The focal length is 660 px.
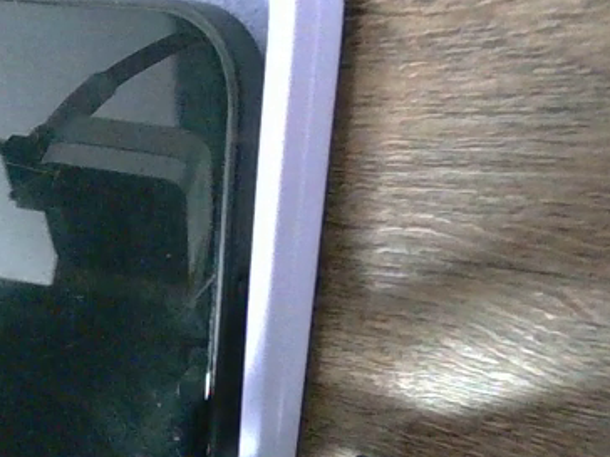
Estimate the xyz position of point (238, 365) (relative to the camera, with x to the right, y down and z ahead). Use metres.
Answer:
(-0.009, 0.019, 0.090)

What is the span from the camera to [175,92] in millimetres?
84

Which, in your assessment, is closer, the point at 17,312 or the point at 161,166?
the point at 161,166

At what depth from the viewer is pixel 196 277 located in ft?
0.29

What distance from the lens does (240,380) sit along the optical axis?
9.1cm

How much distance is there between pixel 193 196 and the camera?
0.280ft

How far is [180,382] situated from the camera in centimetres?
9.4

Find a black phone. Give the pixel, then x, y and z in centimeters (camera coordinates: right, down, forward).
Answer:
(98,245), at (-3.2, 0.3, 9.7)

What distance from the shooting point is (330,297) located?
94mm

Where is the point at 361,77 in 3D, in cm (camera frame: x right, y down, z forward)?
(0.7, -1.9, 8.4)

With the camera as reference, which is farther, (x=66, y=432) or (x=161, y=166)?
(x=66, y=432)

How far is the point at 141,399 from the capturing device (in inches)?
3.90

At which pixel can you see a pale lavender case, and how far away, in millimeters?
(290,161), 78 millimeters

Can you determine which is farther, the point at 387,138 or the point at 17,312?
the point at 17,312

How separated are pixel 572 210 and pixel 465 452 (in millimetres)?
35

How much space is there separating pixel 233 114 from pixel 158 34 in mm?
16

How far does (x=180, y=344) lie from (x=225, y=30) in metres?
0.04

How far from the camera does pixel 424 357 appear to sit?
8.6 centimetres
